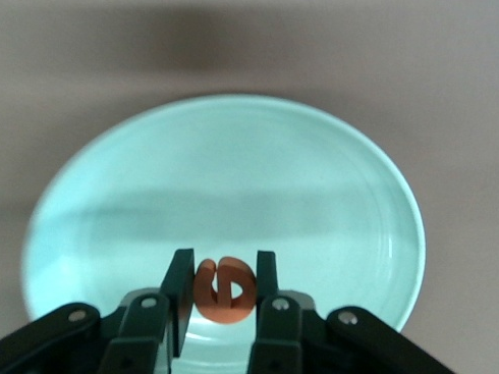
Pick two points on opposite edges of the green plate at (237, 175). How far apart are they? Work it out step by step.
Real span ≈ 17.9 cm
Edge pixels: (38, 203), (420, 215)
Apparent span = √((420 − 38)² + (215 − 203)²) = 382 px
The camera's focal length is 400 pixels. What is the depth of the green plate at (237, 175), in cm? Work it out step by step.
Depth = focal length × real span / apparent span = 400 × 17.9 / 382 = 18.7 cm
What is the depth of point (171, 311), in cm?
12.0
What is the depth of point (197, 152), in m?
0.195
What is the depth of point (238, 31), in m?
0.183
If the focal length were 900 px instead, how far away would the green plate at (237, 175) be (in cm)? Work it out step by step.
Depth = focal length × real span / apparent span = 900 × 17.9 / 382 = 42.2 cm
